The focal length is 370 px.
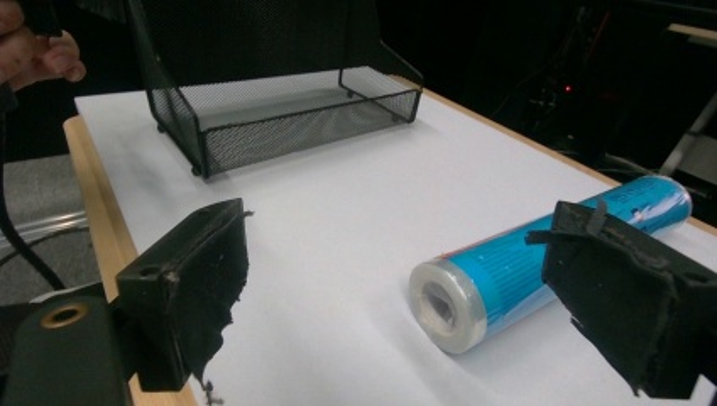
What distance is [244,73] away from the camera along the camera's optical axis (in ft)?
1.71

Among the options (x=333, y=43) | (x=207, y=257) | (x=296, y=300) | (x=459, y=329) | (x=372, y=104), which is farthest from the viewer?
(x=333, y=43)

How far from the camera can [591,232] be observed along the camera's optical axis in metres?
0.07

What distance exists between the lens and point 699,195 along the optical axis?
1.72 metres

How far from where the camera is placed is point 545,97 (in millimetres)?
1822

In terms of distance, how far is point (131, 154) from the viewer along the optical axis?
1.298 ft

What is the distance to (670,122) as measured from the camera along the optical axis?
5.424 ft

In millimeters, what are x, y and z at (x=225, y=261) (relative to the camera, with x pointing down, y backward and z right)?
(12, -77, -28)

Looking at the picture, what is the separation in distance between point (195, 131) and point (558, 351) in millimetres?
344

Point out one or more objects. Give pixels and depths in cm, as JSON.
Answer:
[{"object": "roll", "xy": [508, 274], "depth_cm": 23.5}]

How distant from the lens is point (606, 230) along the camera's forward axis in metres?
0.07

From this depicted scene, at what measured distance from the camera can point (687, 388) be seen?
0.06m

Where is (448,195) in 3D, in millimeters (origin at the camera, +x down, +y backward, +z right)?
(-8, -405, 100)

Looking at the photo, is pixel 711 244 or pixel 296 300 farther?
pixel 711 244

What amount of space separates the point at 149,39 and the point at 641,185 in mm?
490

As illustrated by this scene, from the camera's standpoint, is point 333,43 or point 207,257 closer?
point 207,257

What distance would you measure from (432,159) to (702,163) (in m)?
1.52

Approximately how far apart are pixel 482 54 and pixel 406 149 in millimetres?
1372
